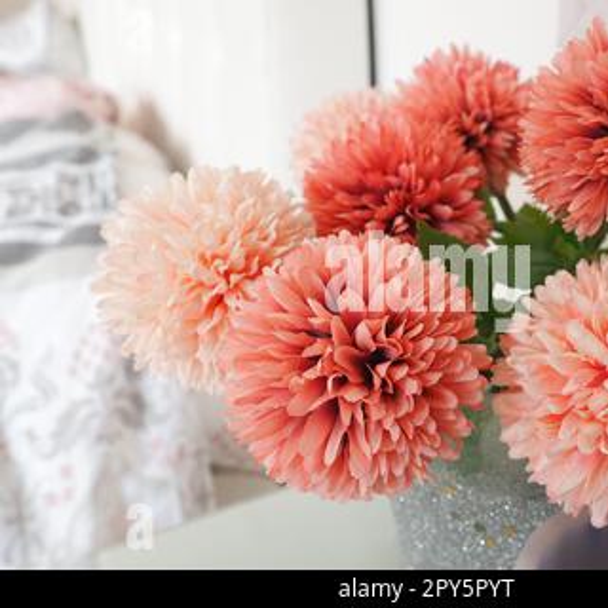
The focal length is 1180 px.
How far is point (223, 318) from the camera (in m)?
0.452
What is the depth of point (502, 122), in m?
0.549
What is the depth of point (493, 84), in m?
0.548
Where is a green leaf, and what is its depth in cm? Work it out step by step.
Pixel: (540, 246)
Endpoints: (498, 225), (574, 263)
Size in the image = √((574 - 498)² + (263 - 225)²) = 85 px
Actual size ≈ 3.6 cm
Depth = focal length · actual size / size in the image = 1180 · 3.6 / 85 = 50.0 cm
